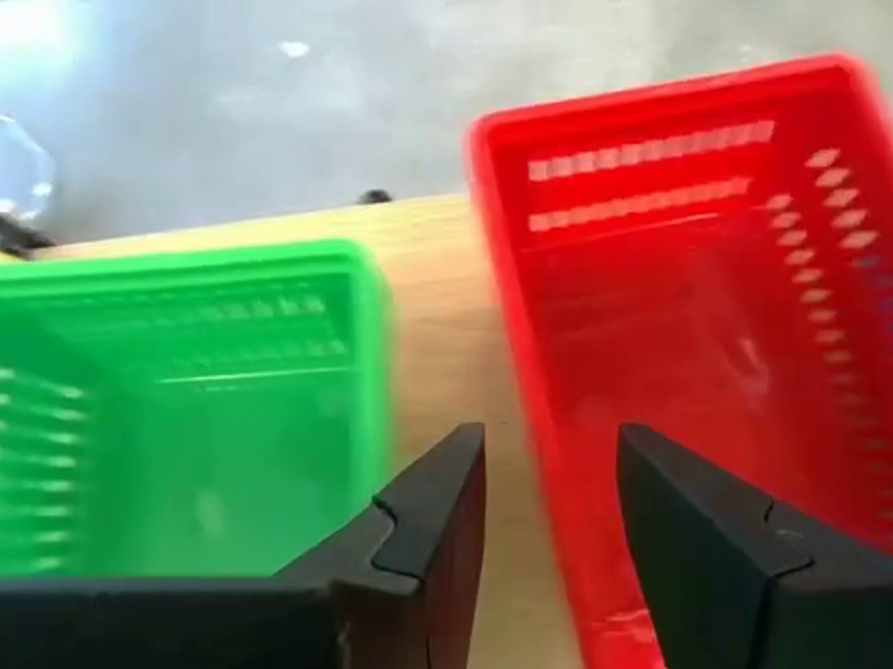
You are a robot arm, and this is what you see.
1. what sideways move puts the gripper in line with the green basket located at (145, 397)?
13.1 centimetres to the left
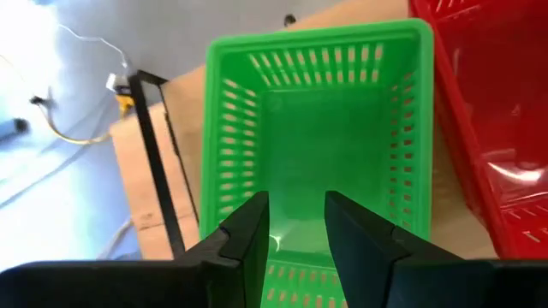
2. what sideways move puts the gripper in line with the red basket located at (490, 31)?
12.5 centimetres to the right
